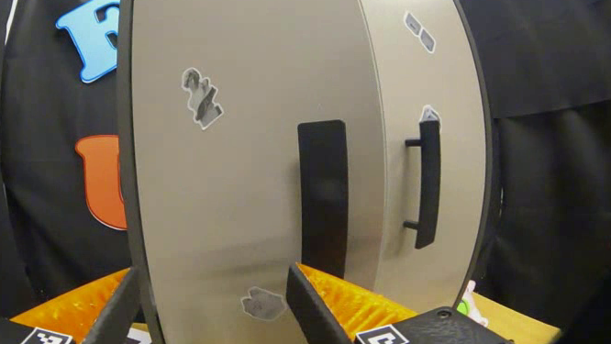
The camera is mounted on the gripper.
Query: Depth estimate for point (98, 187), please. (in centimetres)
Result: 66.6
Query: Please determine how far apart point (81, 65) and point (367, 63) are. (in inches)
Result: 33.6
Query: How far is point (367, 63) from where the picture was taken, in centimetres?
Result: 18.8
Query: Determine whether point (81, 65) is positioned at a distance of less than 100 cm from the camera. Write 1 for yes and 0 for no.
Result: 1
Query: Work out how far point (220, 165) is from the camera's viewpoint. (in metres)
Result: 0.240
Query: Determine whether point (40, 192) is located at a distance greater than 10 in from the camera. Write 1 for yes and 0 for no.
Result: 1
